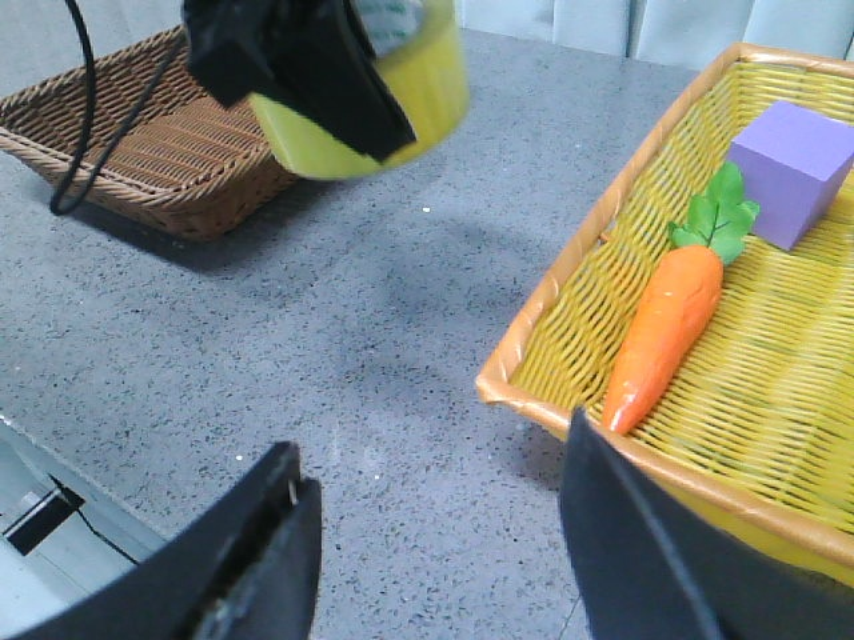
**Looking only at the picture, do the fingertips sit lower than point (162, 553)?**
No.

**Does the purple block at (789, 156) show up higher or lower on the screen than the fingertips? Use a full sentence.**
The purple block at (789, 156) is higher in the shot.

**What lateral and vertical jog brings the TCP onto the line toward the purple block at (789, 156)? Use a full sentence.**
In its own frame, the gripper should go toward the purple block at (789, 156) by 0.215 m to the right and 0.014 m up.

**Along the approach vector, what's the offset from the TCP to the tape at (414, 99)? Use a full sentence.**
Depth-wise, along the approach, the tape at (414, 99) lies in front of the fingers by 0.212 m.

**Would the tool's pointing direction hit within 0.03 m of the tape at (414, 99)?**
no

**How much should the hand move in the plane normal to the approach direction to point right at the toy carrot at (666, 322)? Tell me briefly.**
It's 0.123 m to the right and 0.060 m down.

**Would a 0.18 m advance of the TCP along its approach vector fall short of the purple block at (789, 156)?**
yes

